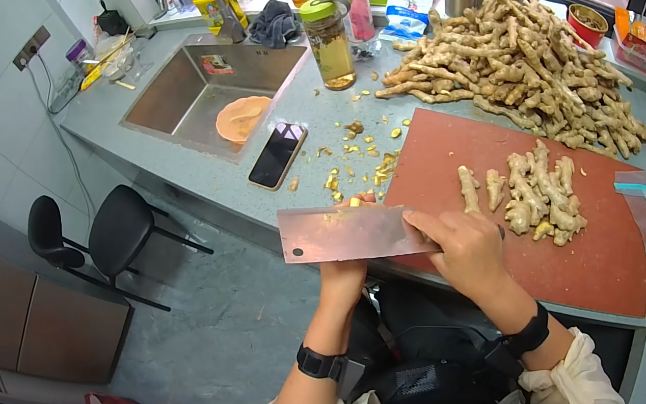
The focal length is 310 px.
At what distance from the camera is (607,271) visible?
342 millimetres

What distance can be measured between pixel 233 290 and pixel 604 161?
4.747 feet

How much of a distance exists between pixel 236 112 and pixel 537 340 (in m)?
0.985

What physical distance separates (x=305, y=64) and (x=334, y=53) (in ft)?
0.586

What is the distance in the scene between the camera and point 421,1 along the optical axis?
2.087 ft

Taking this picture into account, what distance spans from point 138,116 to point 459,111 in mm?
1072

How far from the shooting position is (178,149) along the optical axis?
28.20 inches

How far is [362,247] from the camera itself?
12.84 inches

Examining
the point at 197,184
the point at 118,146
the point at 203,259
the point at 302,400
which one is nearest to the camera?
the point at 302,400

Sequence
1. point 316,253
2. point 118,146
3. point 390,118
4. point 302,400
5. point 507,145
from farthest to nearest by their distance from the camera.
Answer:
point 118,146
point 390,118
point 507,145
point 302,400
point 316,253

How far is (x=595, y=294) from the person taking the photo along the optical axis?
0.339m

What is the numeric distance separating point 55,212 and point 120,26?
0.903m

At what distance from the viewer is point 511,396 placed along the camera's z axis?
1.277 ft

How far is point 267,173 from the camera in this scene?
604mm

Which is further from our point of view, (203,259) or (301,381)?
(203,259)

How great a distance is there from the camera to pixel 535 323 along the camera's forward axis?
0.972 ft

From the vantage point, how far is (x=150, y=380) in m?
1.270

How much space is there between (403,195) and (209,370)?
1258mm

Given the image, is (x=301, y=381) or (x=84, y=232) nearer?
(x=301, y=381)

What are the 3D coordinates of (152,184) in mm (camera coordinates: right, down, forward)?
(-1032, -81, 1688)

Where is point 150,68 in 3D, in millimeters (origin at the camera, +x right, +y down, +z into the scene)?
(-659, -484, 966)

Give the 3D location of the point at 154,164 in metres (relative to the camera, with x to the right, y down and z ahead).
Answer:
(-0.441, -0.087, 0.726)

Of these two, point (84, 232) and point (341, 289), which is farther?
point (84, 232)
